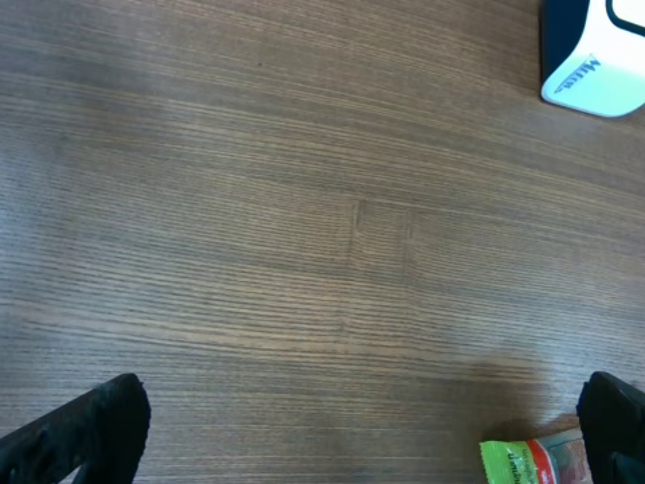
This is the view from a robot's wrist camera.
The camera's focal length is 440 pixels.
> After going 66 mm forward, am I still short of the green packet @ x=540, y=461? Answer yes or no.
Yes
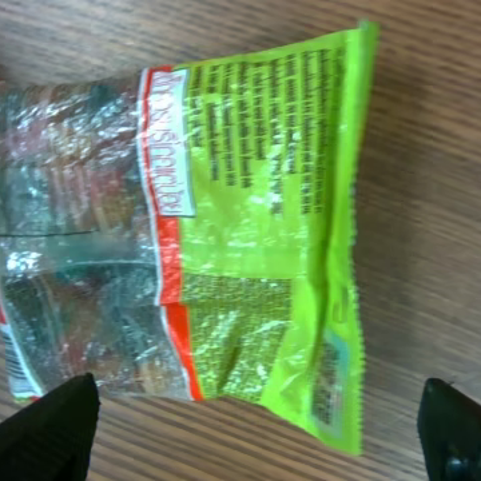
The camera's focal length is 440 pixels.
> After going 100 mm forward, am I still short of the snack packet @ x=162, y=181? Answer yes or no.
No
